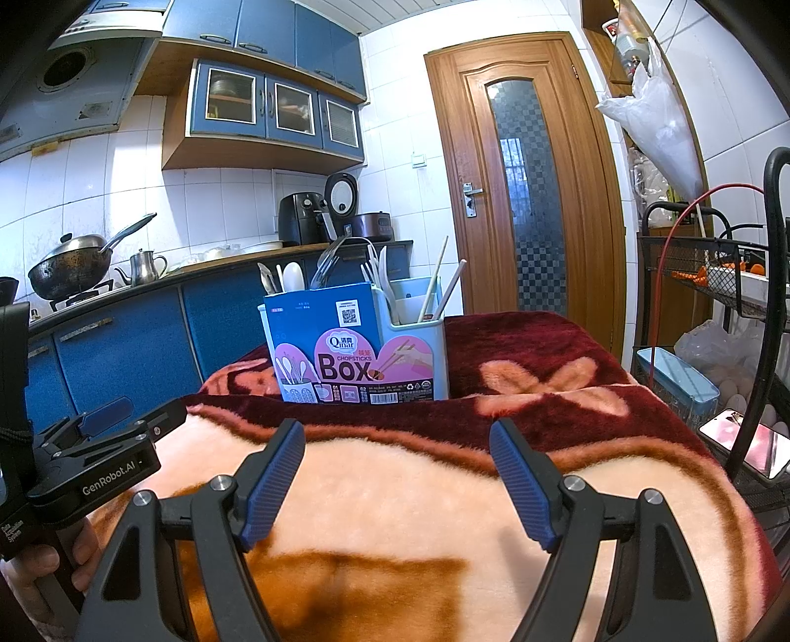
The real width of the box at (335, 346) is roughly 0.114 m.
